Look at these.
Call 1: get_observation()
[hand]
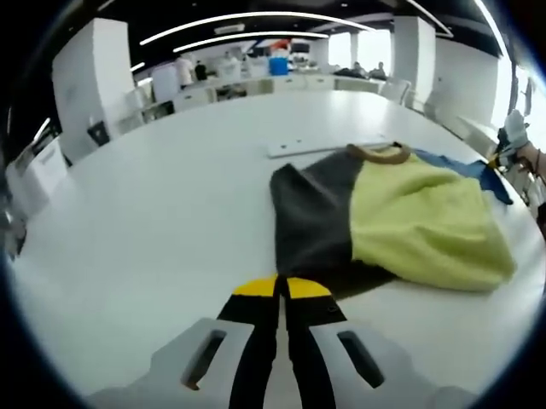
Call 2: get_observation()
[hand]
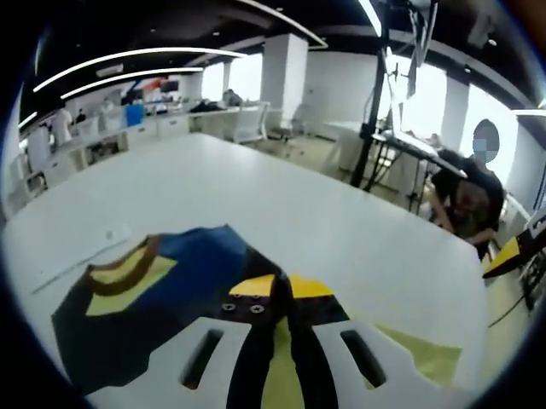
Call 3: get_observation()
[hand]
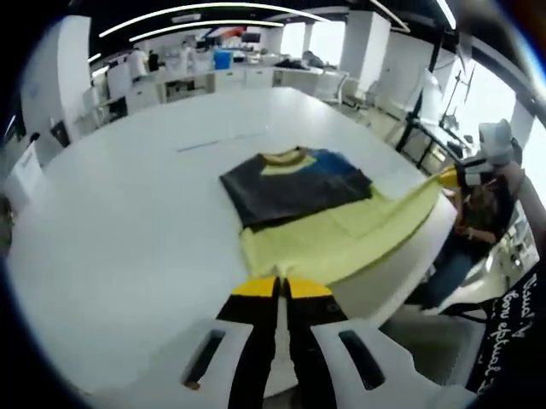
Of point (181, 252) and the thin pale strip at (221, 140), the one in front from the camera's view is point (181, 252).
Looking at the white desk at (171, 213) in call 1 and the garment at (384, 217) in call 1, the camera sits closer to the garment.
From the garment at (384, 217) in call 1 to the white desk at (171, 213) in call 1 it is 246 mm.
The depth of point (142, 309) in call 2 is 121 mm.
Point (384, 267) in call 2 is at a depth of 210 mm.
